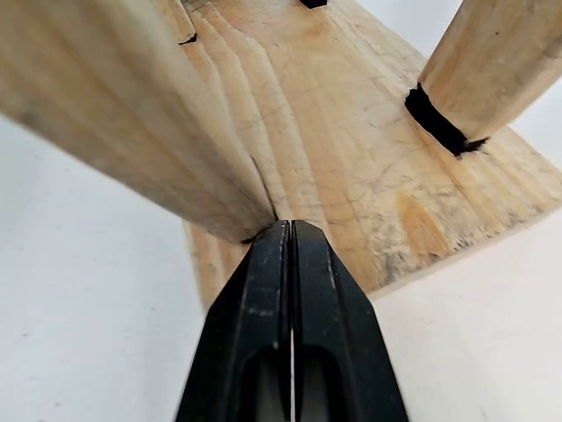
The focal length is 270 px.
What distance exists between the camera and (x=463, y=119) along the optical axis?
112 millimetres

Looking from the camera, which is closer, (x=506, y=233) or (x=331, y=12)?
(x=506, y=233)

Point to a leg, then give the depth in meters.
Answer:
[133, 115], 0.055 meters

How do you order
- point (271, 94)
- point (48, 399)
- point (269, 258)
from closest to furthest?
point (269, 258), point (48, 399), point (271, 94)

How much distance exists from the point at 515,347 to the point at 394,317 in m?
0.045

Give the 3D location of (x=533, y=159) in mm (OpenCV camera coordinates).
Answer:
(113, -27, 121)

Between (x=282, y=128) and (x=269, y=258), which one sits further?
(x=282, y=128)

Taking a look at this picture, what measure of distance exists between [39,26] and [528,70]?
126 millimetres

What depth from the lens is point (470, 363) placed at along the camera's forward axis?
9.5cm

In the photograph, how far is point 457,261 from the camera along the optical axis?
102 mm

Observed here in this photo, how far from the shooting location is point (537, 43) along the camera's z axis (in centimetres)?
7.9

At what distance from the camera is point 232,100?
0.143 m

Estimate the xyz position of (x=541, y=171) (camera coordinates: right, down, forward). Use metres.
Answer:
(0.113, -0.021, 0.118)

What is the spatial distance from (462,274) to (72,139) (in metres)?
0.127

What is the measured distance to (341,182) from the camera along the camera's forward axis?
116 mm

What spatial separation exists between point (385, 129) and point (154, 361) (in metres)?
0.139

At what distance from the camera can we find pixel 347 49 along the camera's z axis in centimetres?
16.2

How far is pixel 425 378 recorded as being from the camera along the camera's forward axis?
0.309 ft
